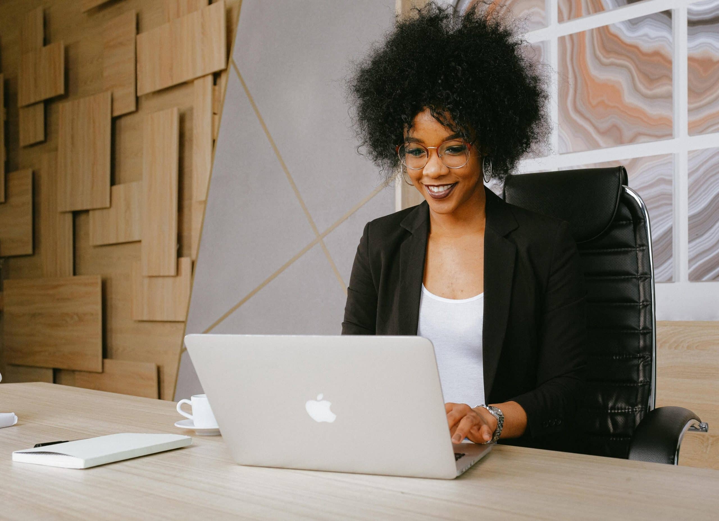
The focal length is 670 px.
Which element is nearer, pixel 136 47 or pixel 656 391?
pixel 656 391

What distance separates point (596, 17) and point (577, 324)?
4.31 feet

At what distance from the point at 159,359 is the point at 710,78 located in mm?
2813

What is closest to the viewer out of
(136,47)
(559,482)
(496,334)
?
(559,482)

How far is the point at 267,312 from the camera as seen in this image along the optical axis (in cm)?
291

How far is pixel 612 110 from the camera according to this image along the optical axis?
2.20 meters

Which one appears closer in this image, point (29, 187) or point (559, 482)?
point (559, 482)

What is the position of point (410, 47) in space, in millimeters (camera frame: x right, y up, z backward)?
(124, 517, -1617)

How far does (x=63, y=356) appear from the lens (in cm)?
407

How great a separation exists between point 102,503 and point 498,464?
490mm

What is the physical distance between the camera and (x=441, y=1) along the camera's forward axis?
260cm

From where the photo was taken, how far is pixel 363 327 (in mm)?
1670

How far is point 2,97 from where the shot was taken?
4.51 m

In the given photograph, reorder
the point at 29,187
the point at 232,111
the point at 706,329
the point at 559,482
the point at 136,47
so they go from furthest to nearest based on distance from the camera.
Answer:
1. the point at 29,187
2. the point at 136,47
3. the point at 232,111
4. the point at 706,329
5. the point at 559,482

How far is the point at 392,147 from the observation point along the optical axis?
1.71 metres

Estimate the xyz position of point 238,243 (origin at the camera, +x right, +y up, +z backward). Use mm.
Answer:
(-555, 78, -3043)

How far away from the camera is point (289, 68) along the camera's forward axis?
2.90m

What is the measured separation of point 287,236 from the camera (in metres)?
2.87

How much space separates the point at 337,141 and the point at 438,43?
117 centimetres

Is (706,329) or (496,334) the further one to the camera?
(706,329)

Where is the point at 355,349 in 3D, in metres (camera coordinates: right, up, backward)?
(0.00, -0.10, -0.77)

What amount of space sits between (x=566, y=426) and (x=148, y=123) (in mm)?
2864

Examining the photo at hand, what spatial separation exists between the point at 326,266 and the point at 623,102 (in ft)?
4.17
